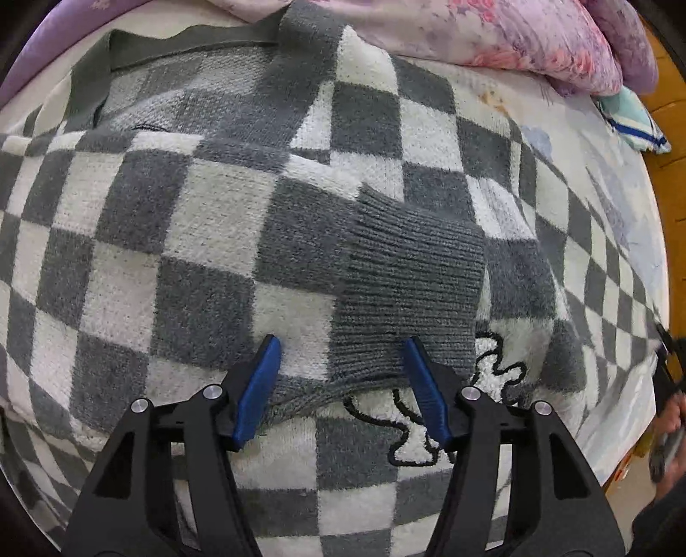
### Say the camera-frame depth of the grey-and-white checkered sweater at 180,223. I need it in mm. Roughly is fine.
96

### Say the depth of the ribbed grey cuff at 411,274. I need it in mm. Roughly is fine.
119

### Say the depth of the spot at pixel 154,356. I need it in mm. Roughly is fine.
88

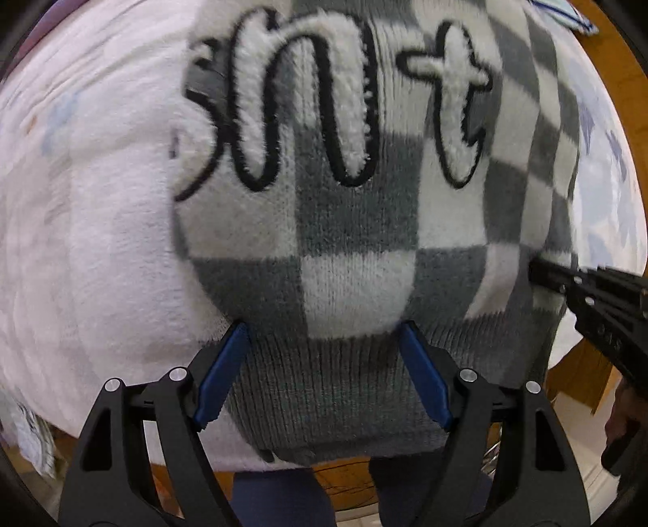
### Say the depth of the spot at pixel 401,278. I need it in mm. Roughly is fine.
124

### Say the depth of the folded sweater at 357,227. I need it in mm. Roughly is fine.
116

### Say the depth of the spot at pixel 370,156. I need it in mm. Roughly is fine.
106

